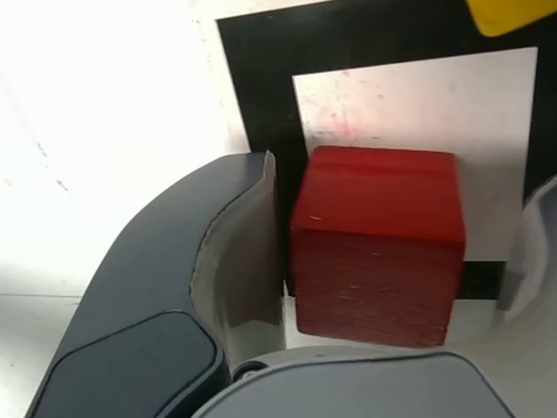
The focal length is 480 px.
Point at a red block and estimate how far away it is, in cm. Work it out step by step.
Pixel: (377, 225)
Edge pixels: (291, 242), (464, 251)
Size in the image = sqrt((464 - 291)**2 + (251 - 242)**2) = 173 px
Physical size ~ 4.0 cm
Depth = focal length * physical size / size in the image = 480 * 4.0 / 173 = 11.1 cm
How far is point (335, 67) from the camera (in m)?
0.13
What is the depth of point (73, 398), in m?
0.06
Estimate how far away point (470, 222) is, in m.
0.15
